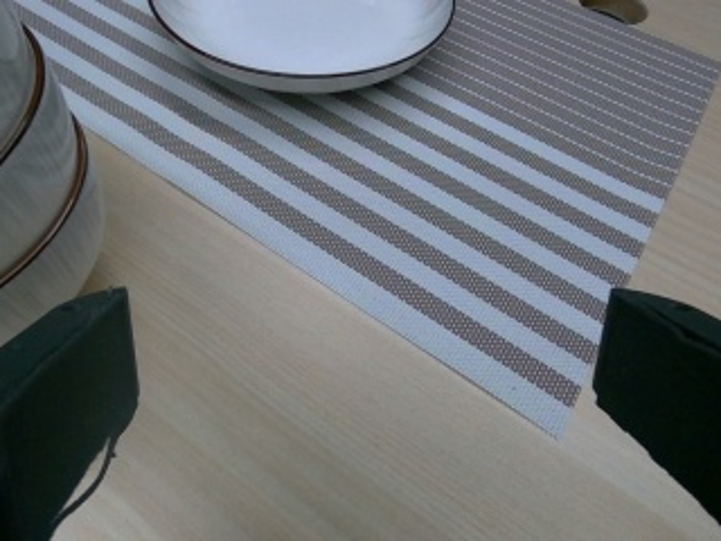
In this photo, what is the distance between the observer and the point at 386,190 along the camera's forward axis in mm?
252

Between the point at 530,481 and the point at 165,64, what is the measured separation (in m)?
0.287

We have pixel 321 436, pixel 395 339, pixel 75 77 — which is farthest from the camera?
pixel 75 77

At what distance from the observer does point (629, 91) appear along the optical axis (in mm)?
321

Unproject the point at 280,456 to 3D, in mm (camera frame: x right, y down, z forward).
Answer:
(-30, 69, 180)

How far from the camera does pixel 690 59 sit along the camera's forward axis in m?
0.346

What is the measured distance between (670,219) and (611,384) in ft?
0.709

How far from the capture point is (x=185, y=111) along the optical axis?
265 millimetres

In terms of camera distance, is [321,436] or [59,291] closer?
[59,291]

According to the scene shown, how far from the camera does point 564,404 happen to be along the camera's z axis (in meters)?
0.205

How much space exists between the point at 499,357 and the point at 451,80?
18.0 centimetres

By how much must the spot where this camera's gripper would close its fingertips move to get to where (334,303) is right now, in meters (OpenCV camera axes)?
(-0.011, 0.008, 0.102)

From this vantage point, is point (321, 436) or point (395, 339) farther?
point (395, 339)

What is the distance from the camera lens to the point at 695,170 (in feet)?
0.944

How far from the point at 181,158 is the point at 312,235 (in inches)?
3.23

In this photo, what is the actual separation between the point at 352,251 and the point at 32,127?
0.452 ft

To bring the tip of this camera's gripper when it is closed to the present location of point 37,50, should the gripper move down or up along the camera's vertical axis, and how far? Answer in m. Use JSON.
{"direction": "up", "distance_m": 0.071}

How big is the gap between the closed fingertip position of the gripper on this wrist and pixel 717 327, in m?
0.064

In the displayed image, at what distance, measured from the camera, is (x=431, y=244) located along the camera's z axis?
23.8 centimetres

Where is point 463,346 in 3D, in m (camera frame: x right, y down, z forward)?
(0.043, 0.032, 0.212)

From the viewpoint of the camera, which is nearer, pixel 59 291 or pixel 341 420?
pixel 59 291

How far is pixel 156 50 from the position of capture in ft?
0.949

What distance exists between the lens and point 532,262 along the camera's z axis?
24.0cm

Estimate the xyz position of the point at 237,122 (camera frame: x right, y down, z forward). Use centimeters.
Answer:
(-6.8, -8.1, 26.5)

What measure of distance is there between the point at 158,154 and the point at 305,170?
0.077 m

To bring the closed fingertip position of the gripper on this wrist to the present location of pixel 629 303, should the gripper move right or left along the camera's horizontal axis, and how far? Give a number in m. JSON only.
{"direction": "right", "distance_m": 0.044}

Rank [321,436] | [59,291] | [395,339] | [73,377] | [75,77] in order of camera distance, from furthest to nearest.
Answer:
[75,77] → [395,339] → [321,436] → [59,291] → [73,377]
